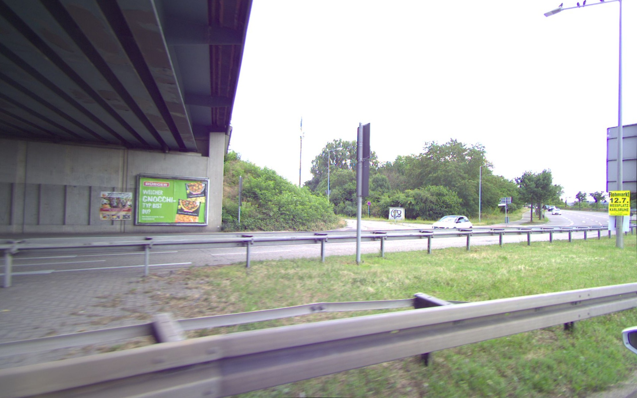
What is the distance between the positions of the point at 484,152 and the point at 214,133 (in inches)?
2089

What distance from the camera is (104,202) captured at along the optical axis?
58.1 ft

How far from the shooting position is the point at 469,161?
59235mm

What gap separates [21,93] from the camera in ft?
36.6

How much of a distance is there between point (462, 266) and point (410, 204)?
46.4m

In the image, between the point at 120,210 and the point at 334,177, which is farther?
the point at 334,177

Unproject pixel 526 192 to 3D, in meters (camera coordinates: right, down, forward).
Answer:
(32.53, -1.39, 51.78)

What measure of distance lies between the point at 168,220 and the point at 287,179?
1144 cm

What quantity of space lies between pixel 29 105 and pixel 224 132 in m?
10.3

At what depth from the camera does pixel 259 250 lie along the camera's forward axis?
469 inches

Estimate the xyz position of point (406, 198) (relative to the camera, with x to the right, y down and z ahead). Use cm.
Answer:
(1379, -46, 5282)

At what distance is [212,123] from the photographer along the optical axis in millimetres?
20823

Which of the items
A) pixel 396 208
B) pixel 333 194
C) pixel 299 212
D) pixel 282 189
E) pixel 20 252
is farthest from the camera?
pixel 333 194

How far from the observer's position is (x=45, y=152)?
54.7ft

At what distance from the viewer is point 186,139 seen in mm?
17665

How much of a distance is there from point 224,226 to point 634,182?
2097 centimetres

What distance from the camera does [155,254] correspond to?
10.3 meters

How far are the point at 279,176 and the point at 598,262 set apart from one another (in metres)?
23.3

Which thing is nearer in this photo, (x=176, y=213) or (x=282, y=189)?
(x=176, y=213)

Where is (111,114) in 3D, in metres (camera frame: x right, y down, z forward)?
(-9.48, -3.79, 14.80)

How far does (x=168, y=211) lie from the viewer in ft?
62.6

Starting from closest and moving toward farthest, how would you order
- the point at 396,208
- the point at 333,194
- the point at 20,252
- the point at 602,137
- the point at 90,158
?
the point at 20,252 → the point at 602,137 → the point at 90,158 → the point at 396,208 → the point at 333,194

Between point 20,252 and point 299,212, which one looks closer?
point 20,252
